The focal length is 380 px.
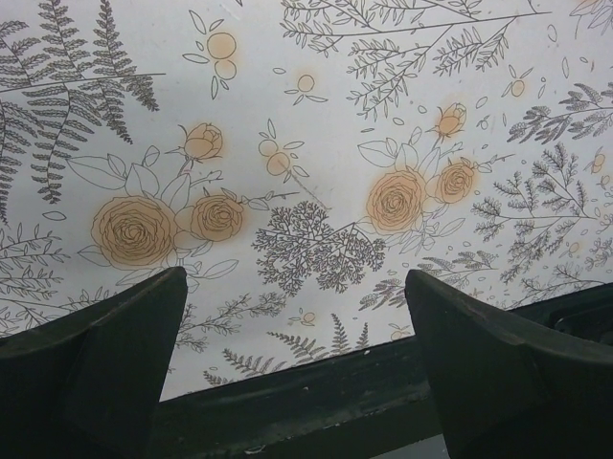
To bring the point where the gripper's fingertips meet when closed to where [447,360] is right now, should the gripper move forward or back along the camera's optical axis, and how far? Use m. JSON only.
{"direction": "back", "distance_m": 0.040}

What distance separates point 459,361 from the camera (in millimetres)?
101

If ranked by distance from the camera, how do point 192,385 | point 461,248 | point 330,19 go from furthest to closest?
point 461,248, point 192,385, point 330,19

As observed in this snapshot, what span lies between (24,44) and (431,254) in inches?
9.45

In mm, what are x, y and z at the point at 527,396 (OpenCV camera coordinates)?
(44, 31, 71)

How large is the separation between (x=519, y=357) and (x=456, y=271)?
0.662 feet

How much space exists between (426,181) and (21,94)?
207 millimetres

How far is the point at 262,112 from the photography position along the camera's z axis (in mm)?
184

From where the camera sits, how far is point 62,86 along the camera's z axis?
15.6 centimetres

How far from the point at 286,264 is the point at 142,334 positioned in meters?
0.119

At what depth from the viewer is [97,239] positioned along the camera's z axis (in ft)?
0.603

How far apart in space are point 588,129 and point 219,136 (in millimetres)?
243

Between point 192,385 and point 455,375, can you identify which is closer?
point 455,375

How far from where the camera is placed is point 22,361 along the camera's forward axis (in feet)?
0.205

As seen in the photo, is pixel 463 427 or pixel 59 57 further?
pixel 59 57

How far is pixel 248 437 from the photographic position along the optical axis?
26.8 centimetres

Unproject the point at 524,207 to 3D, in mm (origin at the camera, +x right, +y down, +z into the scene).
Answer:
(157, -18, 259)

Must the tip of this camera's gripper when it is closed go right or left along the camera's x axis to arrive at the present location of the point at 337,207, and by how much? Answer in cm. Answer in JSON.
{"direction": "right", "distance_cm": 2.4}

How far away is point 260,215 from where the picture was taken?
0.669 ft

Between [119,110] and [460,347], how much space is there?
16.3 cm

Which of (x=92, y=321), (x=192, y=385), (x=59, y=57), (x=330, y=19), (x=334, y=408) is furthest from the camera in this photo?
(x=334, y=408)

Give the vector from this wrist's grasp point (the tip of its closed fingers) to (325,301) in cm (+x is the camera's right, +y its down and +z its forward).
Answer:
(1.8, 2.6, 9.1)

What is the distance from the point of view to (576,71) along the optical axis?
0.228m

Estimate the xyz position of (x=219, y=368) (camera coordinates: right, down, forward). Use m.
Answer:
(-0.050, 0.086, 0.236)

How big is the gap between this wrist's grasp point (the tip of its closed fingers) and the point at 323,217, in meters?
0.073

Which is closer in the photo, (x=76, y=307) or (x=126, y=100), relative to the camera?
(x=126, y=100)

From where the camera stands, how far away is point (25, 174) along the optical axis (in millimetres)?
164
